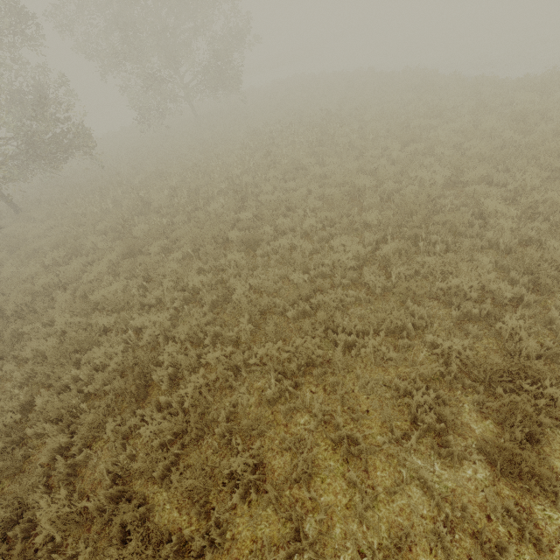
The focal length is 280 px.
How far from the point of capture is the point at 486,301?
484 centimetres

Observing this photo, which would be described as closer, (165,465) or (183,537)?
(183,537)

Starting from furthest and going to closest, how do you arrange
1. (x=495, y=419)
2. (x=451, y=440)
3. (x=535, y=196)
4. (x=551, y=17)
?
(x=551, y=17)
(x=535, y=196)
(x=495, y=419)
(x=451, y=440)

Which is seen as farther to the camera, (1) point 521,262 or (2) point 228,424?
(1) point 521,262

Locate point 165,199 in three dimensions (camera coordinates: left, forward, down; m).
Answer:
(4.53, 11.10, -3.21)

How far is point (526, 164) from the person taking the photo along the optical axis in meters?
7.30

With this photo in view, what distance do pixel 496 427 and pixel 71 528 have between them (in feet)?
19.3

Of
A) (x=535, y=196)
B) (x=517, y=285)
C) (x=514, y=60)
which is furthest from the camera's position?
(x=514, y=60)

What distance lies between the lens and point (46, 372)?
5938mm

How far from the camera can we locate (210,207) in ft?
31.7

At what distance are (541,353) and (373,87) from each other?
63.4 feet

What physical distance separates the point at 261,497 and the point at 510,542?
281cm

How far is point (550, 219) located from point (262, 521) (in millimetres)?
7842

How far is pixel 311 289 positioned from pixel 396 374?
95.9 inches

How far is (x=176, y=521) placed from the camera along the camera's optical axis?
379 cm

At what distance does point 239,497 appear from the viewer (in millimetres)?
3656

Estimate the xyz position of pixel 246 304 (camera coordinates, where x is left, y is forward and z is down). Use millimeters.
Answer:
(688, 5715, 509)

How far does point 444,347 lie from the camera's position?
4234mm

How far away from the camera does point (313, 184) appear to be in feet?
32.0

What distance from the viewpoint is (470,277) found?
16.3 ft

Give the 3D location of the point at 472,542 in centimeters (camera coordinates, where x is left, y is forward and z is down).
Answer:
(-209, 304, 285)

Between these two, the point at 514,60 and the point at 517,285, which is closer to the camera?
the point at 517,285

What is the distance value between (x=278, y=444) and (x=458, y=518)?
7.55 ft
